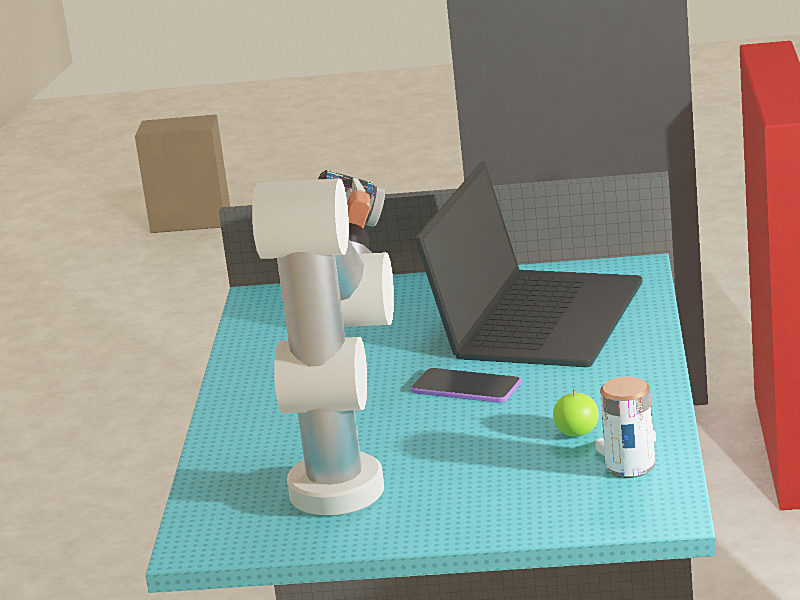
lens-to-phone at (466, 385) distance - 3.20 m
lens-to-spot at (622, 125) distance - 4.86 m
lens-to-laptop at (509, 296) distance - 3.47 m
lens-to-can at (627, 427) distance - 2.88 m
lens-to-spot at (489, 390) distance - 3.18 m
